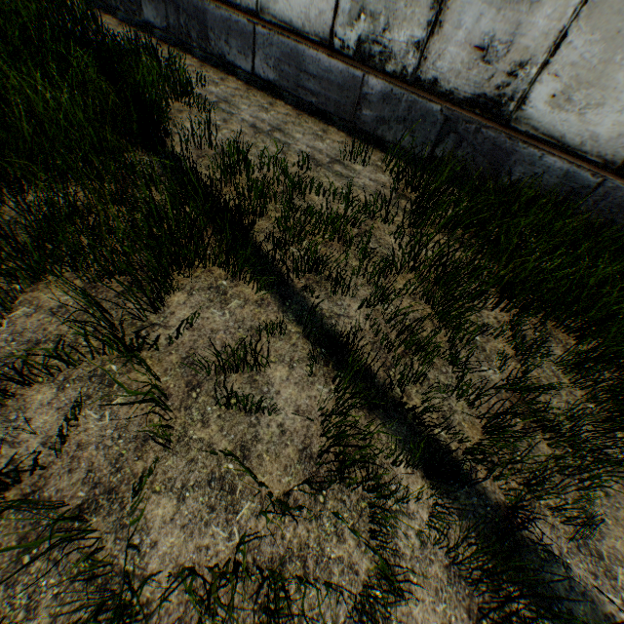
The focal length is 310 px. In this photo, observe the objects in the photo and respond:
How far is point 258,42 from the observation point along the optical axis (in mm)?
4539

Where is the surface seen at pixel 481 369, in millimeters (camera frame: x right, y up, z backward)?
(1384, -467, -2553)

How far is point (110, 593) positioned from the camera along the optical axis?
1.42 m

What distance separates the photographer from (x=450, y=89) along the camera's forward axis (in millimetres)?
3668

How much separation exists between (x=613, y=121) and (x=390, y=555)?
14.3 feet

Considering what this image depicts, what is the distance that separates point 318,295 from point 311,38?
12.6 feet

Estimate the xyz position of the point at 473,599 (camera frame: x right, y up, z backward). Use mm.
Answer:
(854, -1520, -1651)

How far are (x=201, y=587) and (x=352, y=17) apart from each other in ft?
18.0

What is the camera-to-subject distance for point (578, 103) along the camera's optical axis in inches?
125

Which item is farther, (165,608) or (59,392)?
(59,392)

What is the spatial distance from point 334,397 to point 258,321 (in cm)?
82

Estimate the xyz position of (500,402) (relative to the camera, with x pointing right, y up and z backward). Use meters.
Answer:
(1.45, -0.69, -2.40)

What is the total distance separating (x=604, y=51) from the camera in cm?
287

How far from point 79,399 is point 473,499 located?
249cm

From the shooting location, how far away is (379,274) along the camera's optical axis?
2.77 m

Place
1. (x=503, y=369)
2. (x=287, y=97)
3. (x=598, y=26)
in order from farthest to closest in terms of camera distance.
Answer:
(x=287, y=97) > (x=598, y=26) > (x=503, y=369)

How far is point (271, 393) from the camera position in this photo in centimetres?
211

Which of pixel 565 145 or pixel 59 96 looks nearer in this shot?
pixel 59 96

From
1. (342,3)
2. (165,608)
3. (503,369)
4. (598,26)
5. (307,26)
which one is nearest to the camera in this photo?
(165,608)

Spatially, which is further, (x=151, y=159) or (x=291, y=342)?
(x=151, y=159)

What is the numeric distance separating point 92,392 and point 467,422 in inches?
98.8

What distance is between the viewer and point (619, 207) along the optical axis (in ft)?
11.3

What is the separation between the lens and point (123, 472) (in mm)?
1703
